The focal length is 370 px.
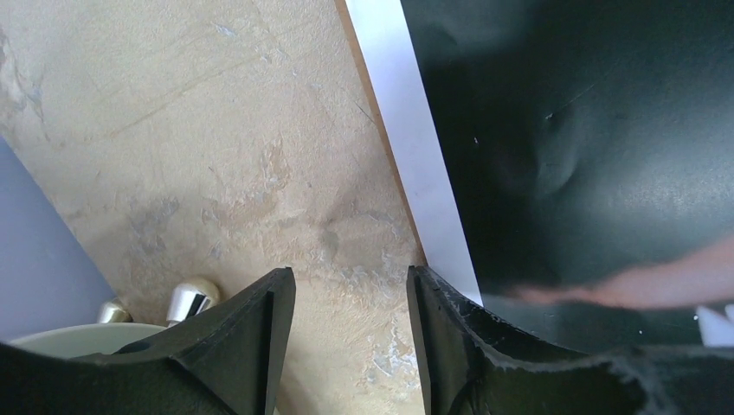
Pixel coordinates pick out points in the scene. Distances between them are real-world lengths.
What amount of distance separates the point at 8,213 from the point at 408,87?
13.09 inches

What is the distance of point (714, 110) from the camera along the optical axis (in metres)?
0.094

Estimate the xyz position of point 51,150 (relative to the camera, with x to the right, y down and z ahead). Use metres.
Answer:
(-0.196, -0.037, 0.224)

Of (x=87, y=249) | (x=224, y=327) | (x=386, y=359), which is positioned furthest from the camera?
(x=87, y=249)

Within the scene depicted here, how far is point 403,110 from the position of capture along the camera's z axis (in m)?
0.127

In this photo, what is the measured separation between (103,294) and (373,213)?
0.247 m

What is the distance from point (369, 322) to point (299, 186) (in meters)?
0.072

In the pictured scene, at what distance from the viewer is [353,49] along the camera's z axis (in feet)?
0.411

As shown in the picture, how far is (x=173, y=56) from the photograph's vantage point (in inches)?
6.18

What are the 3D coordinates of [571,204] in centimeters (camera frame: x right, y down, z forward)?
(6.3, -0.2, 11.7)

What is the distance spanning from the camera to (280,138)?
153mm

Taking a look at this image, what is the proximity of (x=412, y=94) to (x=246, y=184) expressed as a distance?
3.56 inches

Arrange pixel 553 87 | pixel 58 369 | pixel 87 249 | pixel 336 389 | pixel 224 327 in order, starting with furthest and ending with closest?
1. pixel 87 249
2. pixel 336 389
3. pixel 553 87
4. pixel 224 327
5. pixel 58 369

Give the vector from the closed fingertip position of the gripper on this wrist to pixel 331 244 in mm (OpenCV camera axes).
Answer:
(-11, -10, 18)

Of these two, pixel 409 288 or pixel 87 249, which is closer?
pixel 409 288

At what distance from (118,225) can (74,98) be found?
3.01 inches

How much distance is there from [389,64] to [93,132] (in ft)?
0.578

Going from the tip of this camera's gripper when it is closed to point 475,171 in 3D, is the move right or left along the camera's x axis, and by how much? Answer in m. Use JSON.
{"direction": "right", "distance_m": 0.043}

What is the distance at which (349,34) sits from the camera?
124mm

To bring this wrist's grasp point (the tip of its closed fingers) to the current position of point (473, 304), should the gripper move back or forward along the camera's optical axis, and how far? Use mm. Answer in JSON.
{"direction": "back", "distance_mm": 47}

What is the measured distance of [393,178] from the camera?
0.140m

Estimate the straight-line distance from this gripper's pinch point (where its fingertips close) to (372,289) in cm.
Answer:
2.3

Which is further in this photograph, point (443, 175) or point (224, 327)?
point (443, 175)

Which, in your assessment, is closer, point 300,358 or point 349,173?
point 349,173

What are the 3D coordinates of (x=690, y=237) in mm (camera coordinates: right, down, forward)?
(93, 8, 108)

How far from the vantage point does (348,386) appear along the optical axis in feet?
0.675

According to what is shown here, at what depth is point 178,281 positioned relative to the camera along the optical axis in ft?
0.752
